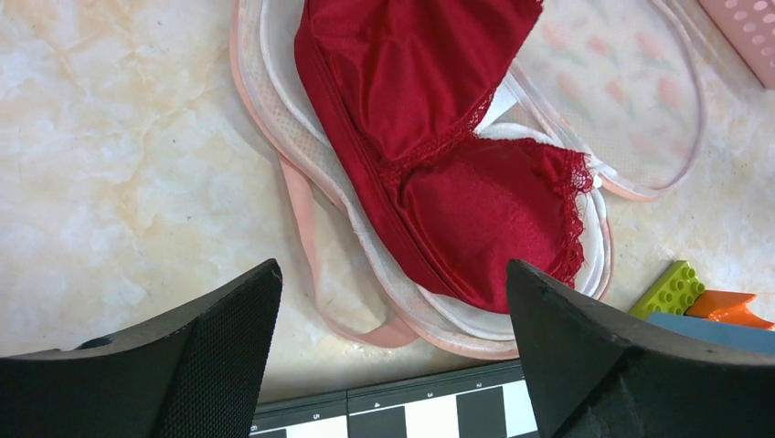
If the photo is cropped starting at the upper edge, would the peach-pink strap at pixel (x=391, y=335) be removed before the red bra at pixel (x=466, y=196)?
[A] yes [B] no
[B] no
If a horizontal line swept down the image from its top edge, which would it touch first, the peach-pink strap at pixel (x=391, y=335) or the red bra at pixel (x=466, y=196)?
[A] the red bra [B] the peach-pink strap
[A] the red bra
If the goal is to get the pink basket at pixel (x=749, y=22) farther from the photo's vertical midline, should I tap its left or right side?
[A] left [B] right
[A] left
